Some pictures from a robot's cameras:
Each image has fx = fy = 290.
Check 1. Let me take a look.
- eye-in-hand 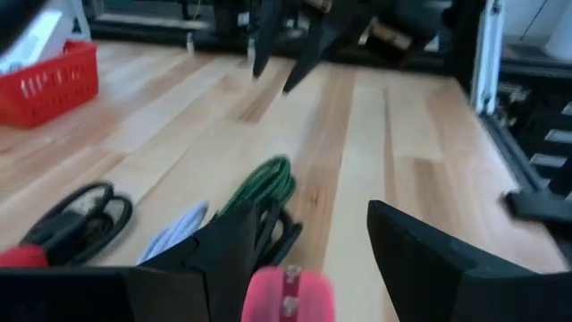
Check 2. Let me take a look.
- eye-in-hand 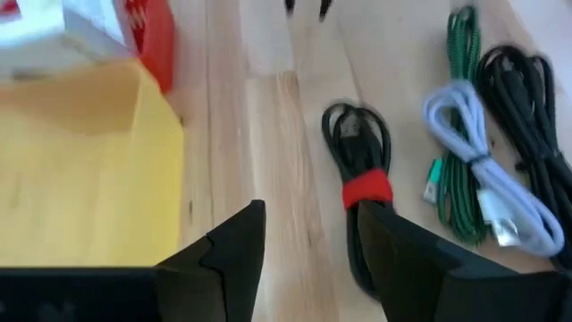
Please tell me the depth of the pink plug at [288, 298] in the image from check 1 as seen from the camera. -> Depth: 10.8 centimetres.
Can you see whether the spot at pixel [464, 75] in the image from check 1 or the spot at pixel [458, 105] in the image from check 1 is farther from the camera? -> Probably the spot at pixel [464, 75] in the image from check 1.
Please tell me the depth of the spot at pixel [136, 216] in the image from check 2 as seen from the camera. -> The spot at pixel [136, 216] in the image from check 2 sits about 15.8 centimetres away.
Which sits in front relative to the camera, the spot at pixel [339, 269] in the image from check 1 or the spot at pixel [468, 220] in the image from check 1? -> The spot at pixel [339, 269] in the image from check 1 is closer to the camera.
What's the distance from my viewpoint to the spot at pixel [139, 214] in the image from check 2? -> Maybe 16.2 centimetres.
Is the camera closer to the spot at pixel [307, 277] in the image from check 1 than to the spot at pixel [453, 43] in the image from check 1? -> Yes.
